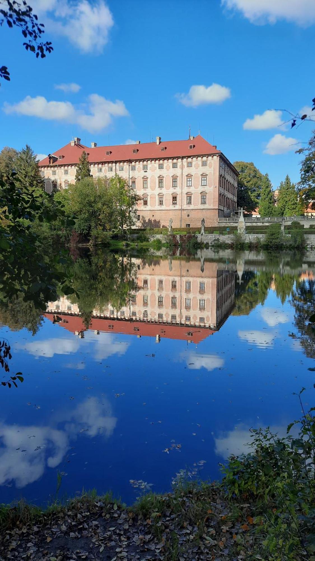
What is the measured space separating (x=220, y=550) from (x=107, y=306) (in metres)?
10.4

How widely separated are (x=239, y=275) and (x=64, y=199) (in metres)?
30.0

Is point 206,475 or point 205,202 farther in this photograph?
point 205,202

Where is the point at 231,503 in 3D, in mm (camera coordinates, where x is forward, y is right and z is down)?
(3441, 686, 2050)

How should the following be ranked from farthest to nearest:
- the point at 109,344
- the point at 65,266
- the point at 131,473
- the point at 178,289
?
the point at 178,289
the point at 109,344
the point at 131,473
the point at 65,266

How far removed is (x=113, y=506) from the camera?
346 centimetres

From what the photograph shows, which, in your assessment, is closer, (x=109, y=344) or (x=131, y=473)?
(x=131, y=473)

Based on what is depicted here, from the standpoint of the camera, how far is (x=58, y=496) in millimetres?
3762

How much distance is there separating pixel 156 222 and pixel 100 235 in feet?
51.7

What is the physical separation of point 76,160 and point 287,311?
56.2 metres

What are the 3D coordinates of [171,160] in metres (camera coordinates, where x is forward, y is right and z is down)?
(57.06, 2.10, -18.38)

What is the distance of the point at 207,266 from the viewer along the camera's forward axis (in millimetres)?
26953

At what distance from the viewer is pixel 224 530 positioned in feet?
10.2

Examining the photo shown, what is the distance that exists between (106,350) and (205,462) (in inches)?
181

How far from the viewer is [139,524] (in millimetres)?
3268

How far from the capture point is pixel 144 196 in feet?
196

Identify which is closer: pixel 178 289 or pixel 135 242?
pixel 178 289

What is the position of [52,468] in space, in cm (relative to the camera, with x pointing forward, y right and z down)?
(420, -118, 211)

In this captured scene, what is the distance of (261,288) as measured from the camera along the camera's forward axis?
56.7ft

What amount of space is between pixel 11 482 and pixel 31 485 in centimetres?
22

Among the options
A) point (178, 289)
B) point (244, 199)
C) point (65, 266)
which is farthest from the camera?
point (244, 199)

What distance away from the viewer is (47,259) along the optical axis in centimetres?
295

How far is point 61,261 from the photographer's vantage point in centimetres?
258
